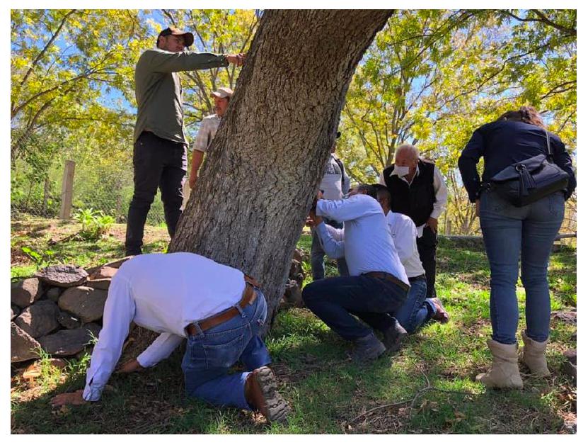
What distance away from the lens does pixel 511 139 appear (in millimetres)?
3301

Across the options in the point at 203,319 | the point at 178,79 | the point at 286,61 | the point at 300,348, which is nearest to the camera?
the point at 203,319

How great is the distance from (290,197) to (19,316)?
2180mm

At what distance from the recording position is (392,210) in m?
4.91

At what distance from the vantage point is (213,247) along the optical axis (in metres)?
3.45

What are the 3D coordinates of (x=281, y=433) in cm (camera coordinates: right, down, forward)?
(-7, 116, 263)

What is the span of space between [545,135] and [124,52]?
8416mm

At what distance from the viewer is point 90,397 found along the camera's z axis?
2762mm

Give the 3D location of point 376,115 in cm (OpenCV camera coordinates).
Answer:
(247, -320, 1435)

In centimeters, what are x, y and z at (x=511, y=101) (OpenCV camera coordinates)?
(487, -271, 1072)

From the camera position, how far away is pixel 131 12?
11.2m

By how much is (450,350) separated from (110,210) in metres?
9.63

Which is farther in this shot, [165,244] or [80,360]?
[165,244]

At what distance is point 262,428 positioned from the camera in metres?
2.67

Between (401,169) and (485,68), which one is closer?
(401,169)

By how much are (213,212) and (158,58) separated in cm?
160

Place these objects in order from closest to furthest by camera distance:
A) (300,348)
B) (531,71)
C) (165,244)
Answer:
(300,348), (165,244), (531,71)

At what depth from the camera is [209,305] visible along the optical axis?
2.60m

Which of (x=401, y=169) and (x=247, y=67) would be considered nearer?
(x=247, y=67)

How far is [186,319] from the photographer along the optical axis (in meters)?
2.57

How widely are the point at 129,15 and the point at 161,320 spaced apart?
10421 millimetres

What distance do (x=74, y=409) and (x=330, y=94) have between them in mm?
2543

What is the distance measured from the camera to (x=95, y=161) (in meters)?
15.2
